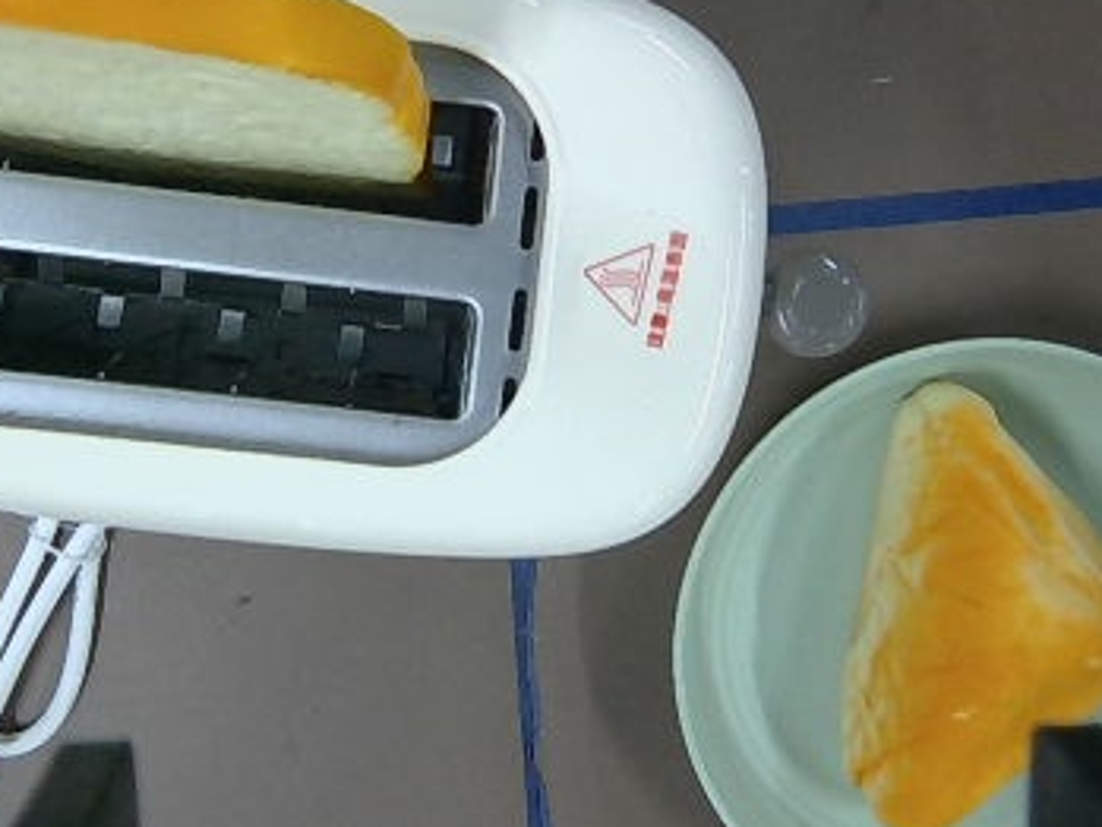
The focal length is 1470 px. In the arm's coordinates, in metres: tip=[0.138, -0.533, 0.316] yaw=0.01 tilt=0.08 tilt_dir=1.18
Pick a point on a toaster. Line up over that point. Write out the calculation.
Toaster: pixel (491, 358)
Going straight down, the gripper lands at: (499, 483)
Offset right in the image: about -0.001 m
Offset up in the image: about 0.026 m
Image right, in the arm's axes = (cos(yaw), sin(yaw)) = (cos(0.01), sin(0.01)) = (1.000, 0.010)
Image up, in the arm's axes = (-sin(yaw), cos(yaw)) = (-0.010, 1.000)
Move = offset right * image right + offset up * image up = -0.001 * (1.000, 0.010) + 0.026 * (-0.010, 1.000) = (-0.001, 0.026) m
New position = tip + move = (0.138, -0.533) + (-0.001, 0.026) = (0.137, -0.507) m
Length of the move = sqrt((-0.001)^2 + 0.026^2) = 0.026 m
Lined up before moving (within 0.02 m)? 0.026 >= 0.02, so no
